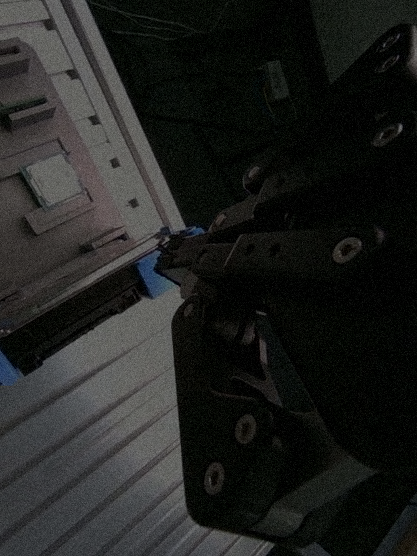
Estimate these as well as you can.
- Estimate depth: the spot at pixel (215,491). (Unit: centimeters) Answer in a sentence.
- The depth of the spot at pixel (215,491) is 7.0 cm.
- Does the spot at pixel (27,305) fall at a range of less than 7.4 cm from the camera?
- Nope.
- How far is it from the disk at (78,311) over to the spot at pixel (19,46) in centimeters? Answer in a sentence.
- From the disk at (78,311) to the spot at pixel (19,46) it is 21.8 cm.
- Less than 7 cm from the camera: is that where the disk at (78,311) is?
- Nope.
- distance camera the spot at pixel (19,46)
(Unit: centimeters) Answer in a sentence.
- The distance between the lens and the spot at pixel (19,46) is 24.6 cm.
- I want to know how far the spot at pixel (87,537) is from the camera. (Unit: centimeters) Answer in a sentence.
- The depth of the spot at pixel (87,537) is 31.4 cm.
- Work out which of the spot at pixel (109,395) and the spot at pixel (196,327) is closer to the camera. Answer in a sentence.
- Out of the spot at pixel (109,395) and the spot at pixel (196,327), closest to the camera is the spot at pixel (196,327).
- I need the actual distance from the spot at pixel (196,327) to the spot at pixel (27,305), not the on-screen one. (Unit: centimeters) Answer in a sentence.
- The real-world distance between the spot at pixel (196,327) and the spot at pixel (27,305) is approximately 10.0 cm.
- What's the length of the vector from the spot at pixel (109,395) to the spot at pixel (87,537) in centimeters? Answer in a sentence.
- The real-world distance between the spot at pixel (109,395) and the spot at pixel (87,537) is approximately 13.1 cm.
